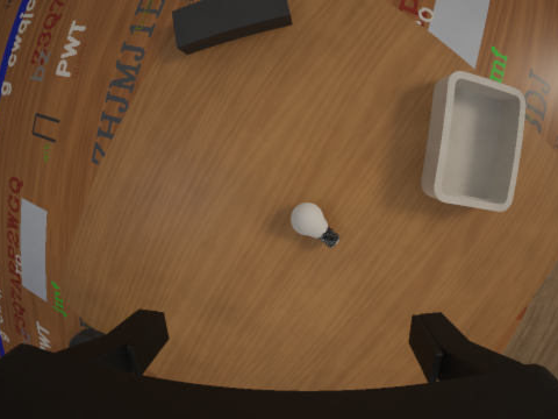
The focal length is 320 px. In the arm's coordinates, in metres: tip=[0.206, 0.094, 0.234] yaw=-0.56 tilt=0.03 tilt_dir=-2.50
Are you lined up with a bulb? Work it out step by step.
Bulb: pixel (313, 224)
Going straight down, the gripper lands at: (302, 228)
Gap right in the image ≈ 0.008 m
Gap up in the image ≈ 0.004 m
Image right, in the arm's axes = (cos(yaw), sin(yaw)) = (cos(-0.56), sin(-0.56)) = (0.847, -0.531)
Image up, in the arm's axes = (-sin(yaw), cos(yaw)) = (0.531, 0.847)
Move = gap right * image right + gap up * image up = 0.008 * (0.847, -0.531) + 0.004 * (0.531, 0.847) = (0.009, -0.001) m
Target = tip + move = (0.206, 0.094) + (0.009, -0.001) = (0.215, 0.093) m
Distance to move = sqrt(0.009^2 + (-0.001)^2) = 0.009 m
Lined up (within 0.02 m)? 0.009 < 0.02, so yes
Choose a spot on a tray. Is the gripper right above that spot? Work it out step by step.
Tray: pixel (473, 142)
Going straight down, the gripper lands at: (302, 228)
Gap right in the image ≈ 0.147 m
Gap up in the image ≈ 0.069 m
Image right, in the arm's axes = (cos(yaw), sin(yaw)) = (cos(-0.56), sin(-0.56)) = (0.847, -0.531)
Image up, in the arm's axes = (-sin(yaw), cos(yaw)) = (0.531, 0.847)
Move = gap right * image right + gap up * image up = 0.147 * (0.847, -0.531) + 0.069 * (0.531, 0.847) = (0.161, -0.020) m
Target = tip + move = (0.206, 0.094) + (0.161, -0.020) = (0.367, 0.074) m
Distance to move = sqrt(0.161^2 + (-0.020)^2) = 0.162 m
Lined up (within 0.02 m)? 0.162 >= 0.02, so no
